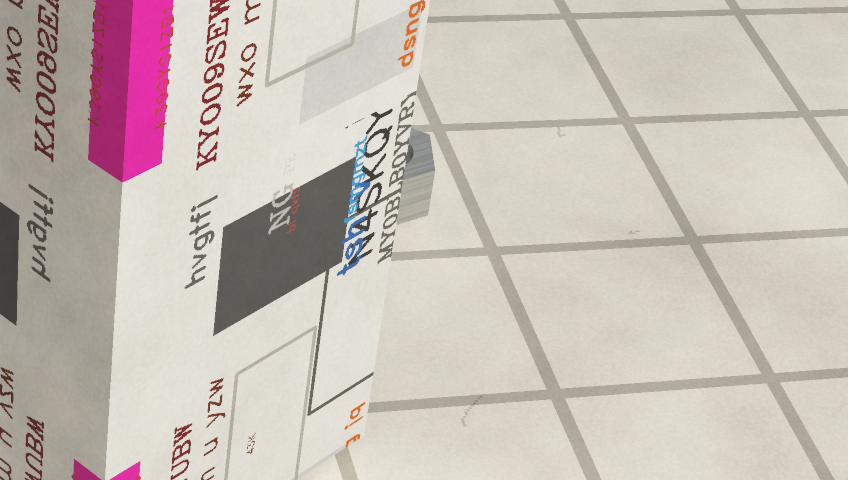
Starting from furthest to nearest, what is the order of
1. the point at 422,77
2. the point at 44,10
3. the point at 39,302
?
1. the point at 422,77
2. the point at 39,302
3. the point at 44,10

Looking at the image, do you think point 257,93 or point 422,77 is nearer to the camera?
point 257,93

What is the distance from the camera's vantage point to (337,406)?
450 millimetres

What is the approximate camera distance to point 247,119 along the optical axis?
0.38m

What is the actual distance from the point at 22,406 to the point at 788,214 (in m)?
0.22

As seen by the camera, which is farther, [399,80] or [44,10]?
[399,80]

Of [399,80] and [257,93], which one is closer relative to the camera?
[257,93]

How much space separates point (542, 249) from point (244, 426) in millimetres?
124

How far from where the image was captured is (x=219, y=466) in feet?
1.39

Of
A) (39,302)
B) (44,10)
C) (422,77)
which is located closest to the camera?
(44,10)

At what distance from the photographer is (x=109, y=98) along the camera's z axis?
0.35m

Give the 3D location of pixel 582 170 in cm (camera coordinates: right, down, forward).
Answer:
(4.0, -1.7, 55.6)

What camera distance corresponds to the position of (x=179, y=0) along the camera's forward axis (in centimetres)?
34.5

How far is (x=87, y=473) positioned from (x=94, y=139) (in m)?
0.07

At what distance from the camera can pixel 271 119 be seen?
1.250ft

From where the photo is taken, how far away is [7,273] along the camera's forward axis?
1.282 feet

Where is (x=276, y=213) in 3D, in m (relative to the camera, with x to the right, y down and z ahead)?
(-0.026, -0.005, 0.397)

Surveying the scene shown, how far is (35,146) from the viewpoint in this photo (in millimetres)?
369

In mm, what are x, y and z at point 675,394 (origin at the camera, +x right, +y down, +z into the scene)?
(56, 34, 490)

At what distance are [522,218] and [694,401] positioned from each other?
0.07 meters

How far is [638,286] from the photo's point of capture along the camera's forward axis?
0.52 meters

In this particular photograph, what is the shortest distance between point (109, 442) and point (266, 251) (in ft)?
0.14

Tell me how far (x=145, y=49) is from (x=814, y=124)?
0.930ft
